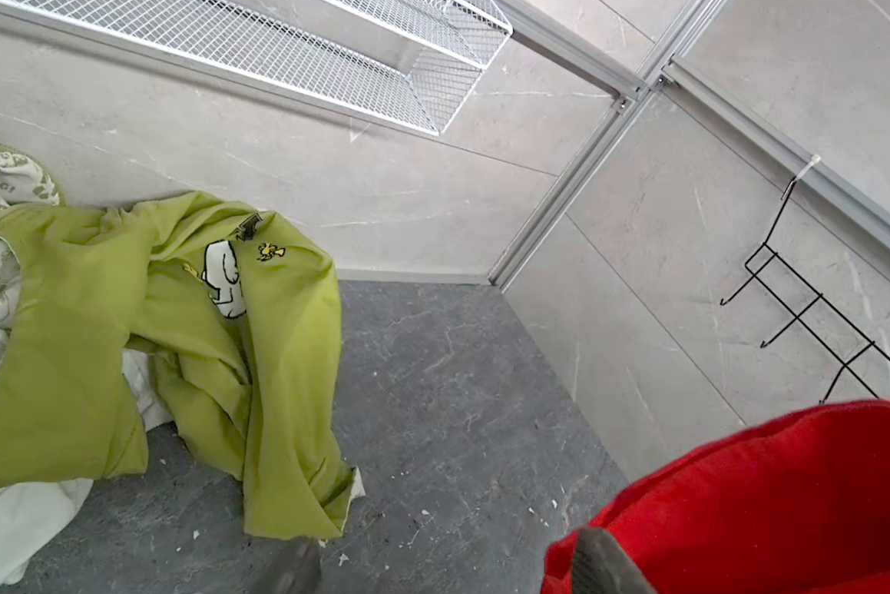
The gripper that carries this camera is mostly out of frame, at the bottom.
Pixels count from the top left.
Measured sideways from the fingers, the position of the large olive-green cloth @ (114, 268) is 10.3 inches left.
